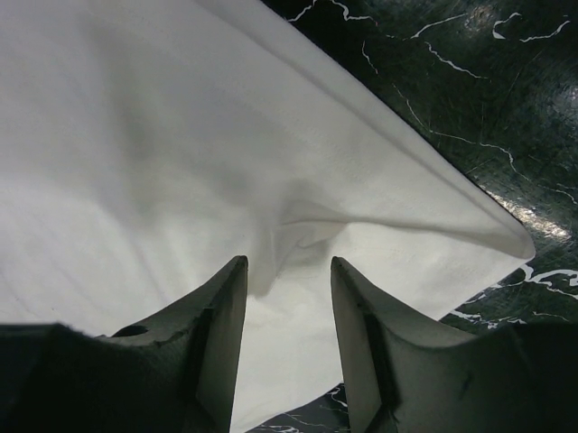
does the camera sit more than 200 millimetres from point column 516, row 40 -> No.
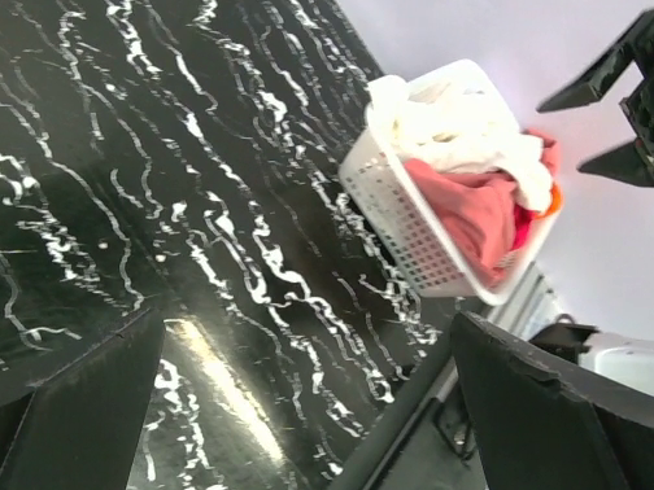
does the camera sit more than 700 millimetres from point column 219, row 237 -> No.
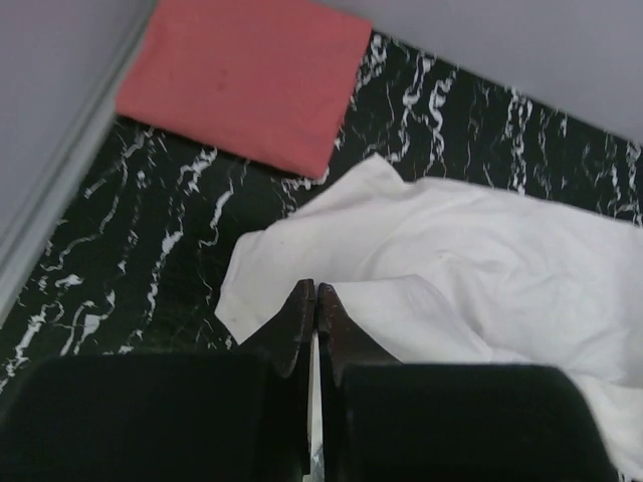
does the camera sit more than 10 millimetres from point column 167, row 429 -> Yes.
